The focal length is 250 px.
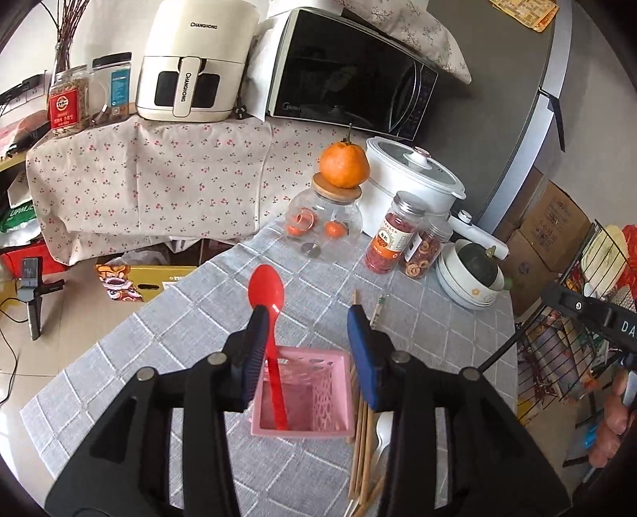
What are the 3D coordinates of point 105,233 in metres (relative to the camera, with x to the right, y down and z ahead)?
(-0.464, -0.039, 0.419)

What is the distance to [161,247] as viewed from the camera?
21.29 inches

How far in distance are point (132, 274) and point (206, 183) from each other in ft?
0.884

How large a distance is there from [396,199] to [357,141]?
12.87 inches

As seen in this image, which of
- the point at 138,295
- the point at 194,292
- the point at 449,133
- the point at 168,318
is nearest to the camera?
the point at 168,318

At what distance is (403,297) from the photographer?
0.404 metres

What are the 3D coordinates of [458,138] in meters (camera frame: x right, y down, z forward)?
(0.502, -0.374, 0.640)

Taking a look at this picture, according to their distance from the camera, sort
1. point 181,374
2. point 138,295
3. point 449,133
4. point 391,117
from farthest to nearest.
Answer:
1. point 449,133
2. point 391,117
3. point 138,295
4. point 181,374

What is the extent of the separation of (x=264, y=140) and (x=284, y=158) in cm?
8.0

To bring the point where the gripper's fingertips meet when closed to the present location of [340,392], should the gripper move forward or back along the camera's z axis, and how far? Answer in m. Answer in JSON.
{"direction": "forward", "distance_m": 0.046}

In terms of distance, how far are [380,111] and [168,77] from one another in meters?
0.496

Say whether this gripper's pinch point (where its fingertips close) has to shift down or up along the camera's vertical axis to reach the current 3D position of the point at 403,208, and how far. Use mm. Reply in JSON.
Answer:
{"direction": "up", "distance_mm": 100}

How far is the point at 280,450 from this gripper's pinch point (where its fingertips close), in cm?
18.7

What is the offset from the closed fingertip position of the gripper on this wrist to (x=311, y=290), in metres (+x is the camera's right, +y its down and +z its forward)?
(0.007, 0.025, 0.239)

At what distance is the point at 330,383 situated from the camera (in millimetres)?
203

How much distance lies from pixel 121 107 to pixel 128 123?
0.052 m

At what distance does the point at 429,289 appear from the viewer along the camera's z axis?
0.435m

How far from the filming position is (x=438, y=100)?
0.654m

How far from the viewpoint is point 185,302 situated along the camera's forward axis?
29.4 cm

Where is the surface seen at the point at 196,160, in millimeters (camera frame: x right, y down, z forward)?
(-236, -193, 459)

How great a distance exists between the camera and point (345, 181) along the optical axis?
13.70 inches

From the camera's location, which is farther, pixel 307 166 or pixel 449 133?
pixel 449 133

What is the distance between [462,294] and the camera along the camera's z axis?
1.298ft

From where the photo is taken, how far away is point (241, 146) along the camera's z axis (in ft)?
1.562

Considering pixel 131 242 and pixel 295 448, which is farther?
pixel 131 242

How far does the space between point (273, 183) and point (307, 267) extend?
27.7cm
